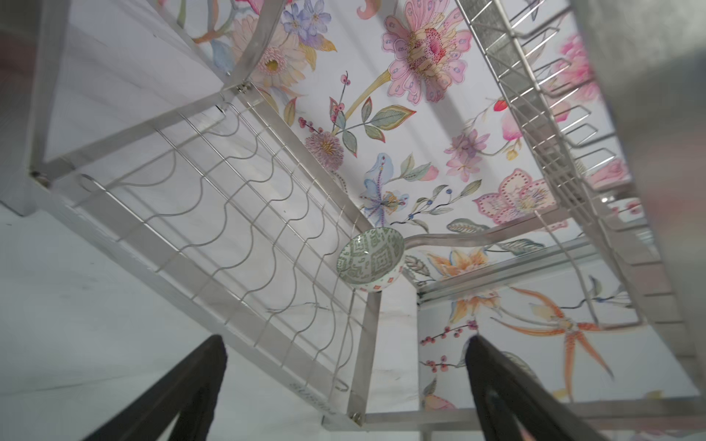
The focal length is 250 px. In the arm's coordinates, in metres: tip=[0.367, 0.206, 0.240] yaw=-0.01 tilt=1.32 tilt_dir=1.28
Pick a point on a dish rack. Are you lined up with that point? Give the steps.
Dish rack: at (202, 195)
Where the gripper would land, going straight down: (155, 403)
Error right in the picture ≈ -0.044 m, after correcting for the viewing angle (in raw pixels, the point is right of the landing spot)
Error up in the picture ≈ 0.195 m
Picture right, in the arm's axes = (cos(yaw), sin(yaw)) = (cos(-0.01), sin(-0.01)) = (1.000, -0.010)
Picture up, in the arm's axes = (-sin(yaw), cos(yaw)) = (0.010, 1.000)
Move = error right × picture right + error up × picture up = -0.044 × (1.000, -0.010) + 0.195 × (0.010, 1.000) = (-0.042, 0.195) m
Target = tip + move = (0.367, 0.206) + (-0.042, 0.195) = (0.325, 0.401) m
Distance to move = √((-0.042)² + 0.195²) = 0.199 m
Lined up (within 0.02 m)? 0.199 ≥ 0.02, so no
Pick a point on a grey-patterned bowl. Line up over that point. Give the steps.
Grey-patterned bowl: at (371, 256)
Where the gripper would land, going straight down: (155, 403)
Error right in the picture ≈ 0.237 m
Error up in the picture ≈ 0.222 m
Picture right, in the arm's axes = (cos(yaw), sin(yaw)) = (cos(-0.01), sin(-0.01)) = (1.000, -0.010)
Picture up, in the arm's axes = (-sin(yaw), cos(yaw)) = (0.010, 1.000)
Move = error right × picture right + error up × picture up = 0.237 × (1.000, -0.010) + 0.222 × (0.010, 1.000) = (0.239, 0.220) m
Target = tip + move = (0.367, 0.206) + (0.239, 0.220) = (0.606, 0.426) m
Distance to move = √(0.239² + 0.220²) = 0.325 m
Lined up before moving (within 0.02 m)? 0.325 ≥ 0.02, so no
